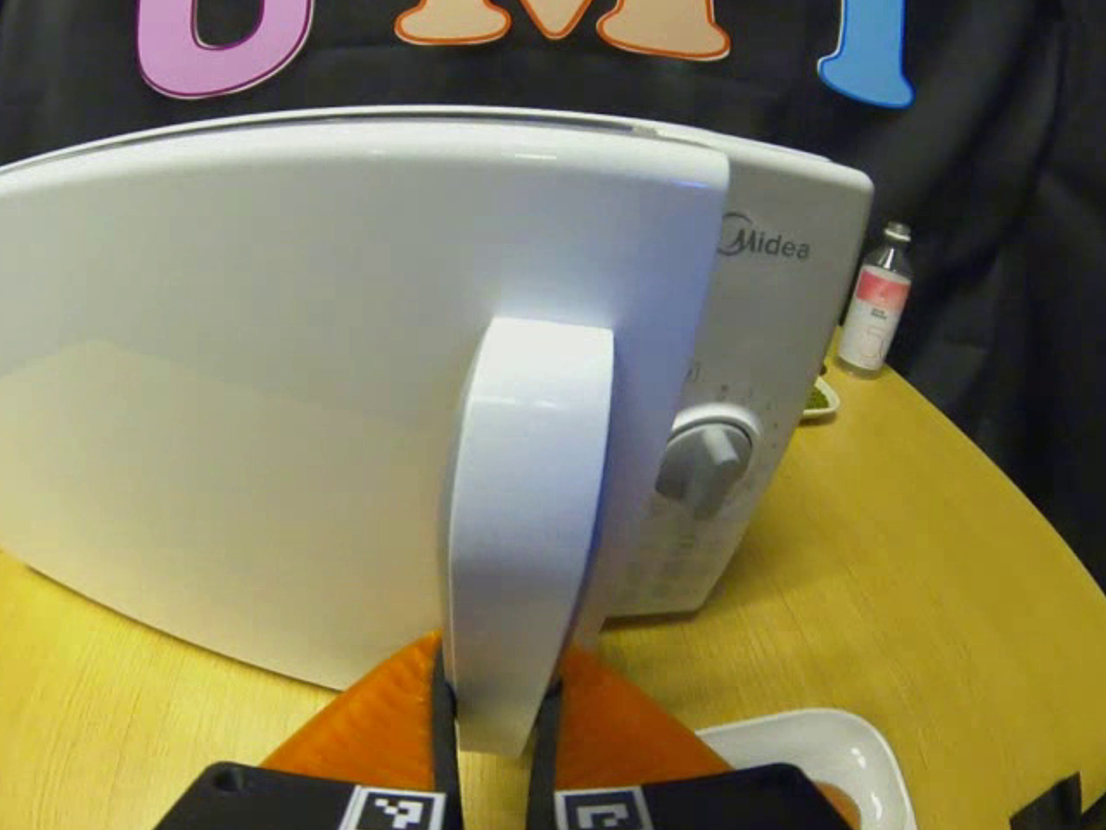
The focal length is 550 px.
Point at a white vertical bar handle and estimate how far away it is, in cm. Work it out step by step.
Position in the image: (527, 517)
Opposite edges: (448, 527), (592, 546)
Size in the image = √((592 − 448)² + (546 − 527)²) = 145 px
True size ≈ 1.9 cm
Distance from the camera = focal length × true size / size in the image = 550 × 1.9 / 145 = 7.2 cm
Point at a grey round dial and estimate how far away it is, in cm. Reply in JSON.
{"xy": [709, 450], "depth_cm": 16.1}
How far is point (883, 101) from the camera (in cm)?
43.0
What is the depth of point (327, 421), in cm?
9.5
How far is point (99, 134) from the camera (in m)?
0.51
